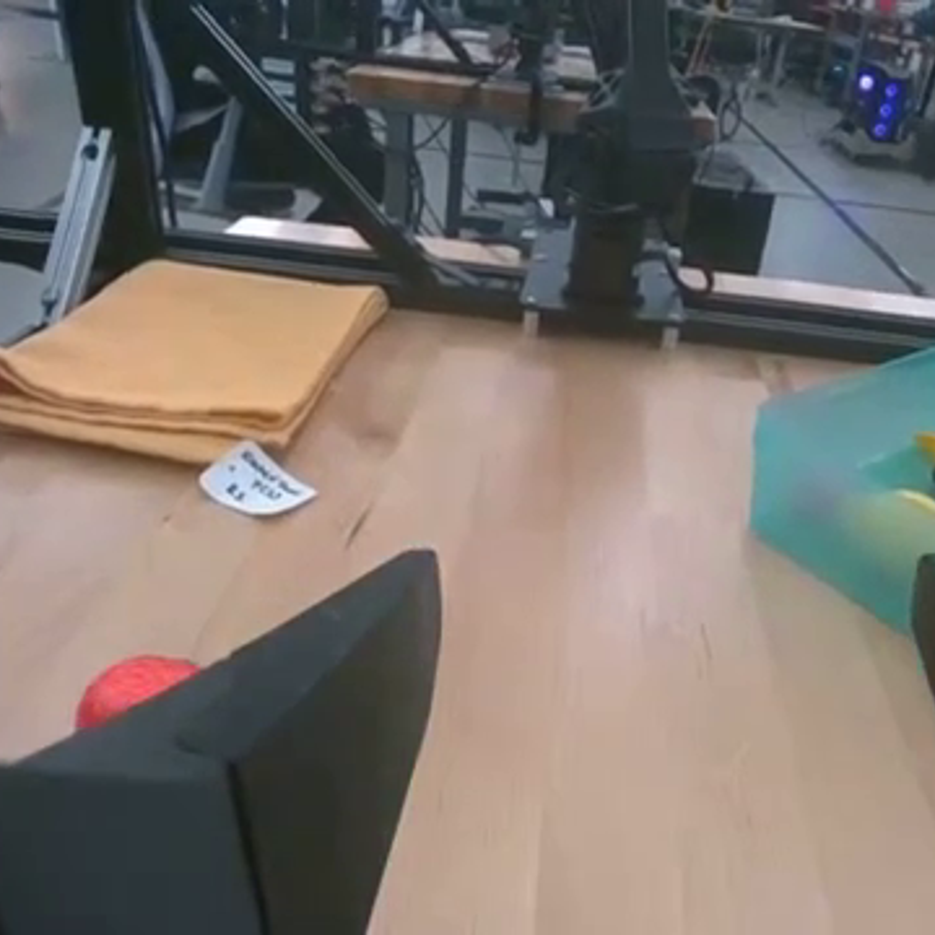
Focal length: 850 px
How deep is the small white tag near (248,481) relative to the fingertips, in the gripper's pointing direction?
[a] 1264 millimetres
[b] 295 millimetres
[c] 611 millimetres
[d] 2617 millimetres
[b] 295 millimetres
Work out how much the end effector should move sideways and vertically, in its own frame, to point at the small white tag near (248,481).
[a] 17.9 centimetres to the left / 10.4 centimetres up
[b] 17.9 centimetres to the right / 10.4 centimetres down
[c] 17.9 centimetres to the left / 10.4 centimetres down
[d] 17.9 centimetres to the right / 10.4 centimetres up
[c] 17.9 centimetres to the left / 10.4 centimetres down
